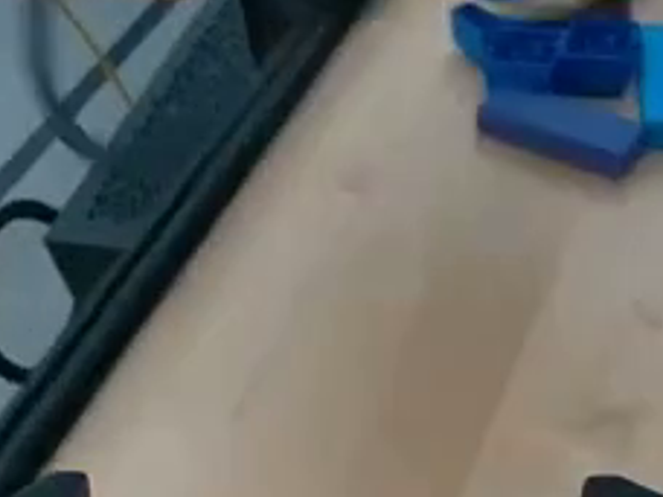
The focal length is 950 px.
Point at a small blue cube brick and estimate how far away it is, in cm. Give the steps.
Location: (556, 126)
Endpoints: (486, 102), (637, 154)
Apparent size = sqrt((637 - 486)^2 + (154 - 102)^2) = 160 px
Physical size ≈ 7.5 cm
Distance from the camera = focal length * physical size / apparent size = 950 * 7.5 / 160 = 44.5 cm
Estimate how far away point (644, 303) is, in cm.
37.1
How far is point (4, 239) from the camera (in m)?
1.666
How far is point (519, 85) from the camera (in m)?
0.453
